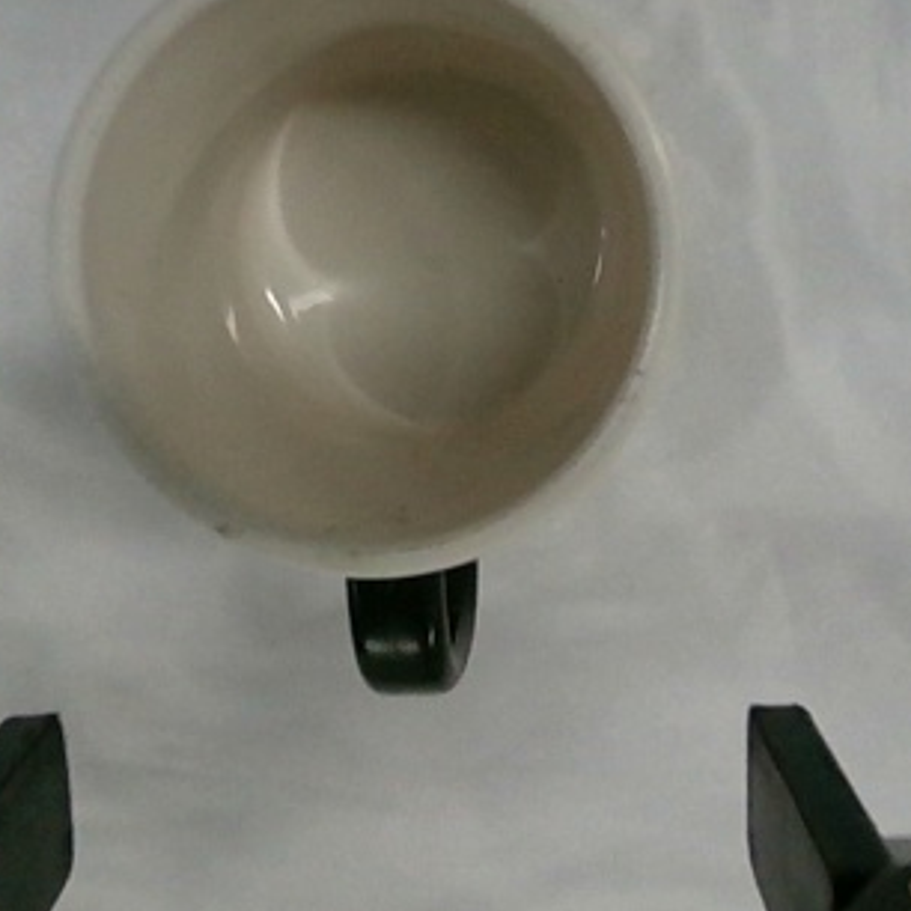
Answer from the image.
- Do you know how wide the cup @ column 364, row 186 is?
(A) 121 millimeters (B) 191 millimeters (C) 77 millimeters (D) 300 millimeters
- A
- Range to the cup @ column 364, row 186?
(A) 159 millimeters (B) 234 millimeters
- B
